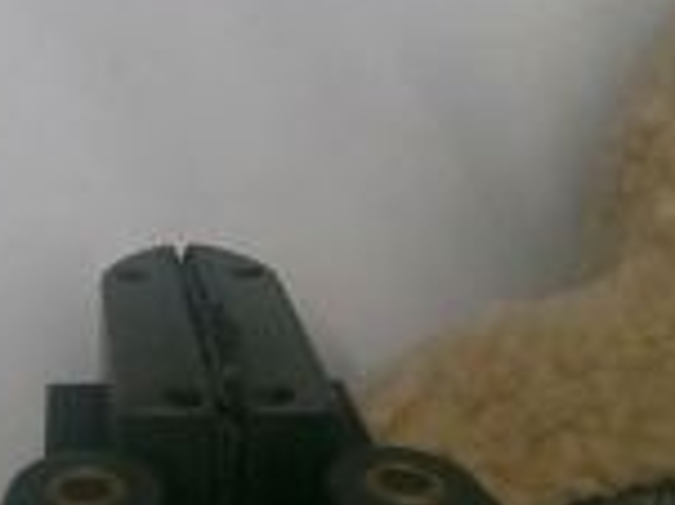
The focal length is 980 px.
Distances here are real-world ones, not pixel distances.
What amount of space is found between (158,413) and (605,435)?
38 mm

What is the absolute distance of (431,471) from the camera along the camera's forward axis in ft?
0.25

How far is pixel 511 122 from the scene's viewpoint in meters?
0.14

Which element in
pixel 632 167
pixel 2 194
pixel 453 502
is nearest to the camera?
pixel 453 502

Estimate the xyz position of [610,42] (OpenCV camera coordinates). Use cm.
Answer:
(3.5, -2.8, 14.4)

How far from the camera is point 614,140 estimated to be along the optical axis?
0.10m

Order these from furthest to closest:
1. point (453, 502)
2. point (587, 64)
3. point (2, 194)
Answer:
point (587, 64) > point (2, 194) > point (453, 502)

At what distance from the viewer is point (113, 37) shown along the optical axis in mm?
130

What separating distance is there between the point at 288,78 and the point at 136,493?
76 millimetres

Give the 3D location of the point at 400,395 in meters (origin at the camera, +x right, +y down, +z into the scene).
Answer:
(0.005, 0.013, 0.090)

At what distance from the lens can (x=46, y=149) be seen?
0.12m

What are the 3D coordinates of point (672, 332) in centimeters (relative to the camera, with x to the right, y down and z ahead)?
(2.7, 0.7, 9.0)

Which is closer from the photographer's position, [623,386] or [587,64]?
[623,386]

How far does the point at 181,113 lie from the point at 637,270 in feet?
0.20

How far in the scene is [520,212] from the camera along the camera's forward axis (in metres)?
0.14

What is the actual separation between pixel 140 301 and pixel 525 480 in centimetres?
3.7

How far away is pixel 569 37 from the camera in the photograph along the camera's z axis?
14.3cm

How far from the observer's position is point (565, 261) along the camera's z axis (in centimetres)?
13.6

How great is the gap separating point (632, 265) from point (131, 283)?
4.5cm

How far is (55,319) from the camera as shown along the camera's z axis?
12.0cm

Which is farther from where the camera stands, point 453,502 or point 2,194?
point 2,194
